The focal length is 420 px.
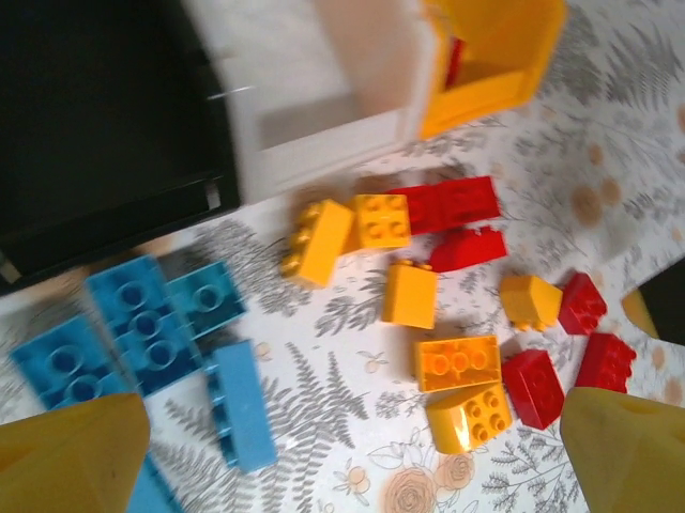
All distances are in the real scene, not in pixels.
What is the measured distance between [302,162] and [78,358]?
14.4cm

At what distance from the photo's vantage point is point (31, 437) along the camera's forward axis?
0.071 metres

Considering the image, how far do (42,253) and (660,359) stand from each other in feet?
1.616

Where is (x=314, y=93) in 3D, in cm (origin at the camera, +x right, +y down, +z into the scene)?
(-2.1, -11.0, 27.8)

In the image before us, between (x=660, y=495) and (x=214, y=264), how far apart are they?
0.196 m

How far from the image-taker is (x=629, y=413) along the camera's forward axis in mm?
76

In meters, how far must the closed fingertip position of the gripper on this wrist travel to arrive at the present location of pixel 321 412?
0.173

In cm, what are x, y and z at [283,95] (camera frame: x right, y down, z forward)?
(-4.1, -10.5, 26.9)

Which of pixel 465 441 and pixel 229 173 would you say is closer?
pixel 229 173

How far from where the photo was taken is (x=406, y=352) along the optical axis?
0.284 m

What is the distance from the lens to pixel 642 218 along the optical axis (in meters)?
0.412

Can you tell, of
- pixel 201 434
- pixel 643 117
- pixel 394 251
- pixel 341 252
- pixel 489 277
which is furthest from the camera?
pixel 643 117

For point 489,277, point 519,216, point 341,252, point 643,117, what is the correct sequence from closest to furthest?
point 341,252, point 489,277, point 519,216, point 643,117

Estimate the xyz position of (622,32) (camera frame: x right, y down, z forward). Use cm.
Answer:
(29.3, -23.9, 43.8)

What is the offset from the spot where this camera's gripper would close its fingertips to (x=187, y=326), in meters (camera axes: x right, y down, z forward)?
(-0.081, 0.000, 0.115)

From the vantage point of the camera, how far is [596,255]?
1.233 ft

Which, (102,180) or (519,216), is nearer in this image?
(102,180)

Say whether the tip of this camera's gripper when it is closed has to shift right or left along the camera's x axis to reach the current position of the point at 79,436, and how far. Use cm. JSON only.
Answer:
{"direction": "left", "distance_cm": 4.9}

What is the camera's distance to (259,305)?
24.7 centimetres

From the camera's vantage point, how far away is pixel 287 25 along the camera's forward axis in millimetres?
276

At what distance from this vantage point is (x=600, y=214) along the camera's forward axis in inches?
15.18

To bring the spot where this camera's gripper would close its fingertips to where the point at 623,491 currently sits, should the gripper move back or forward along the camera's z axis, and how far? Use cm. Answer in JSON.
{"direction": "back", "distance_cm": 1.9}

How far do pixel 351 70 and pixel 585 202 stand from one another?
0.249m

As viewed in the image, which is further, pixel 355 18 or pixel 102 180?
pixel 355 18

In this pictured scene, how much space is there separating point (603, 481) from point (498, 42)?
12.57 inches

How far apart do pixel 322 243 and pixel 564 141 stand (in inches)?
10.81

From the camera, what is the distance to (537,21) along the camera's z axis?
0.285 meters
